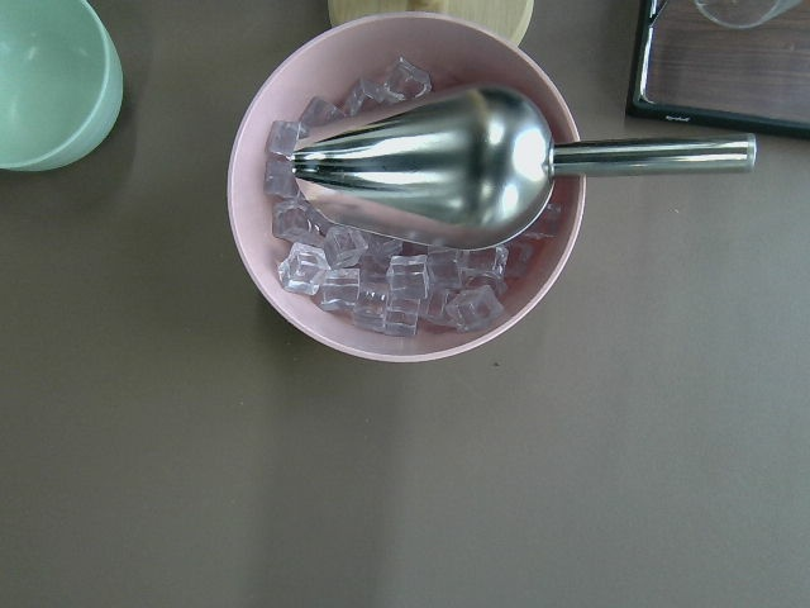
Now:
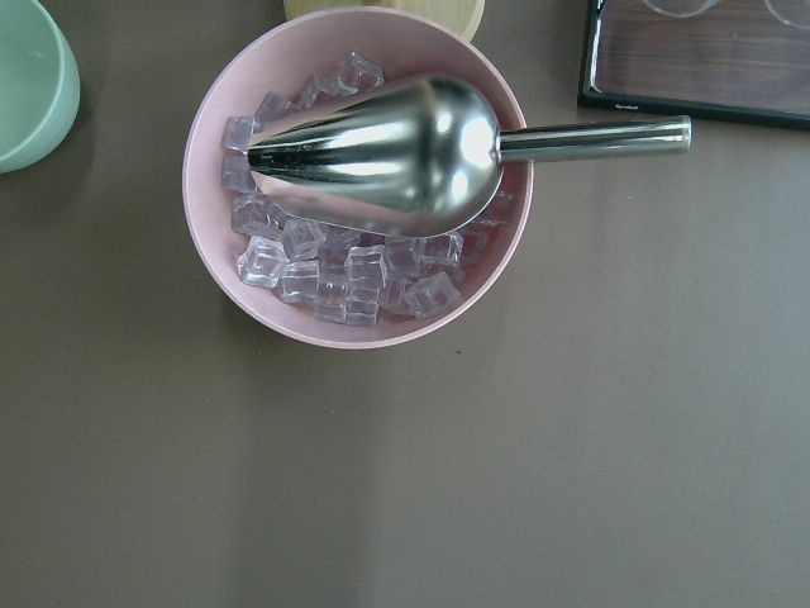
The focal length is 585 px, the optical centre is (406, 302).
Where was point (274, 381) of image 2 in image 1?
[308, 388]
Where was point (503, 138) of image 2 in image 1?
[556, 151]
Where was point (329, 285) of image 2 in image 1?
[370, 294]
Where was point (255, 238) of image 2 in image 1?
[297, 245]
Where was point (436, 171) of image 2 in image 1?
[486, 183]
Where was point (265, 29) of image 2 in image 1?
[314, 33]
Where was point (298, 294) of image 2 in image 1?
[337, 302]
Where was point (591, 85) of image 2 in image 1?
[641, 95]
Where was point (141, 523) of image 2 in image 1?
[172, 525]
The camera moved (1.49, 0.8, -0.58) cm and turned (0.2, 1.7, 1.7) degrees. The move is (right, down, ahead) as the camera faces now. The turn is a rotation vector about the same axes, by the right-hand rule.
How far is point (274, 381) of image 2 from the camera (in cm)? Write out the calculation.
Same point in image 1: (308, 388)
Lens distortion: small
Without the rotation = (308, 388) rotated by (-0.2, -1.7, -1.7) degrees = (293, 394)
Disparity in x = 293 - 274 = 19 px
Pixels from centre = 293 - 406 = -113 px
Depth = (focal length · move right - pixels from centre · move ahead) / disparity = (585 · 1.49 - (-113) · (-0.58)) / 19 = (871.65 - 65.54) / 19 = 806.11 / 19 = 42.4 cm
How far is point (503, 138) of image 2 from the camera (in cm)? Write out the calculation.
Same point in image 1: (556, 151)
Lens distortion: small
Without the rotation = (556, 151) rotated by (-0.2, -1.7, -1.7) degrees = (533, 150)
Disparity in x = 533 - 503 = 30 px
Pixels from centre = 533 - 406 = 127 px
Depth = (focal length · move right - pixels from centre · move ahead) / disparity = (585 · 1.49 - 127 · (-0.58)) / 30 = (871.65 - (-73.66)) / 30 = 945.31 / 30 = 31.5 cm
